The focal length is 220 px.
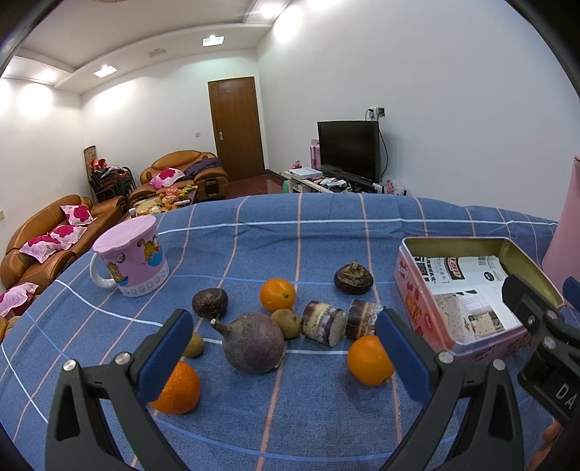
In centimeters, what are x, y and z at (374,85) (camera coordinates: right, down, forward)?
(69.1, -123.1, 124.4)

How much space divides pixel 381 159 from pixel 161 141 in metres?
3.742

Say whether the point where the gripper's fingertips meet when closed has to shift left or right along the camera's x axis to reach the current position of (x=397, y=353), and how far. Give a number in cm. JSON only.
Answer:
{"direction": "right", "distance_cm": 4.9}

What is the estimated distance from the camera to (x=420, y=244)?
0.238 meters

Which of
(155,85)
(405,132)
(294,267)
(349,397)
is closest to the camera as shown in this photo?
(349,397)

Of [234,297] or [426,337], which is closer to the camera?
[426,337]

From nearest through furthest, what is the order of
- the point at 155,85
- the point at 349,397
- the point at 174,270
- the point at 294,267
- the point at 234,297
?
the point at 349,397 → the point at 234,297 → the point at 294,267 → the point at 174,270 → the point at 155,85

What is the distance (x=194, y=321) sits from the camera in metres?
0.210

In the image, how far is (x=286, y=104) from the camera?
2.736 meters

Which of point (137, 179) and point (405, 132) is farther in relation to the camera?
point (137, 179)

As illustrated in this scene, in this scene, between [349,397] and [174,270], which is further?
[174,270]

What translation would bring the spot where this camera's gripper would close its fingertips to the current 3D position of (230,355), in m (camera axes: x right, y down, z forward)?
(-0.038, 0.043, 0.013)

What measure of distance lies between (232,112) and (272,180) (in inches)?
62.37

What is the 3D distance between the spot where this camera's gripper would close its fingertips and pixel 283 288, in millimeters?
75

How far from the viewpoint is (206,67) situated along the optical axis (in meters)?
2.978

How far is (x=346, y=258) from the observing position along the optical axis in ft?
0.901

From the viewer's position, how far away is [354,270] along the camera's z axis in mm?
230

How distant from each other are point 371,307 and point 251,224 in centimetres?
20.6

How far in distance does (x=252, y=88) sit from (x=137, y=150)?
8.147 ft

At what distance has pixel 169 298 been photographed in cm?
24.4

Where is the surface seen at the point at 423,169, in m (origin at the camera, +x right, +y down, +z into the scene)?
(0.899, -0.500, 1.148)

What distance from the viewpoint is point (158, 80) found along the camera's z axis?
2.759 metres

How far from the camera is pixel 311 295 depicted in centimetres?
23.6

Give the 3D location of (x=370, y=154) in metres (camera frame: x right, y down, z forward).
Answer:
(0.623, -0.666, 1.396)

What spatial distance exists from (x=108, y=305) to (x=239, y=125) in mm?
4310

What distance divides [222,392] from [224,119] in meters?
4.413

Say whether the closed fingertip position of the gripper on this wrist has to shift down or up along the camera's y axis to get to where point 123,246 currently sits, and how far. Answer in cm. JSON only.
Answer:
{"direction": "up", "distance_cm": 3.7}
